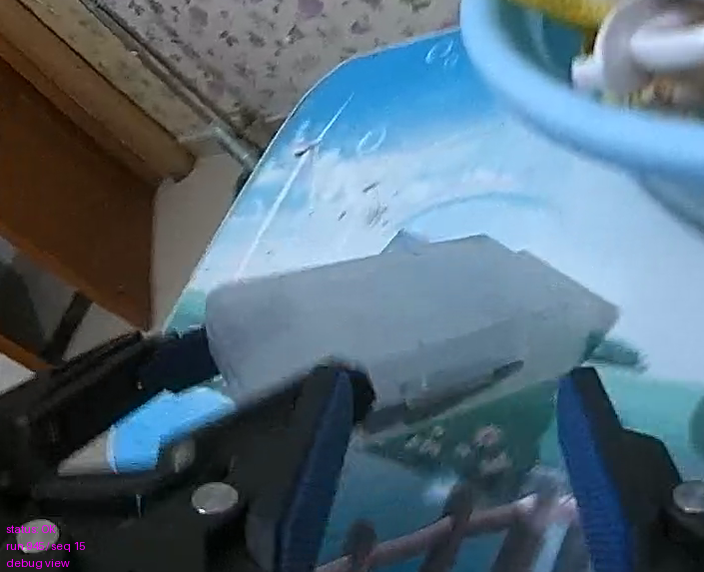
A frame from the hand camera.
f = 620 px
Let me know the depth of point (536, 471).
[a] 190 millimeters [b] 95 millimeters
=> a
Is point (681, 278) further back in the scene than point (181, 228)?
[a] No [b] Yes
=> a
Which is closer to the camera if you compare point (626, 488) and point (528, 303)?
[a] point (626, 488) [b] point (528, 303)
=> a
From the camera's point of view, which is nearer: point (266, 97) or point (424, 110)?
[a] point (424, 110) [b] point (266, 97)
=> a
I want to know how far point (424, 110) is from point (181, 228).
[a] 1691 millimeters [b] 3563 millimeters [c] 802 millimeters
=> a
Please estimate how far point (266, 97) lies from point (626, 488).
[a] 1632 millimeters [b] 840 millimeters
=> a
